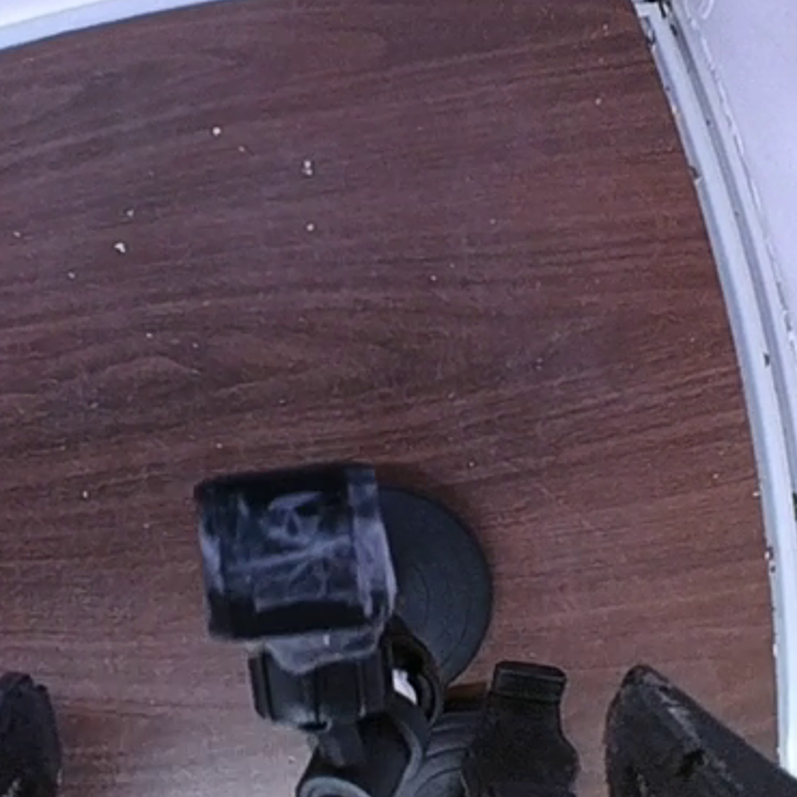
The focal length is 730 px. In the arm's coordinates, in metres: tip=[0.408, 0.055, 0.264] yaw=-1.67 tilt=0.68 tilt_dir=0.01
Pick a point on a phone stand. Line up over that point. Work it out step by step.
Phone stand: pixel (296, 554)
Where the gripper would land: (340, 683)
Gap right in the picture ~ -0.005 m
Gap up in the picture ~ 0.025 m
Picture right, in the arm's axes = (cos(yaw), sin(yaw)) = (cos(-1.67), sin(-1.67)) = (-0.099, -0.995)
Picture up, in the arm's axes = (-sin(yaw), cos(yaw)) = (0.995, -0.099)
Move = gap right * picture right + gap up * picture up = -0.005 * (-0.099, -0.995) + 0.025 * (0.995, -0.099) = (0.025, 0.003) m
New position = tip + move = (0.408, 0.055) + (0.025, 0.003) = (0.433, 0.058) m
Distance to move = sqrt(0.025**2 + 0.003**2) = 0.025 m
Lined up to begin with (within 0.02 m)? 0.025 >= 0.02, so no
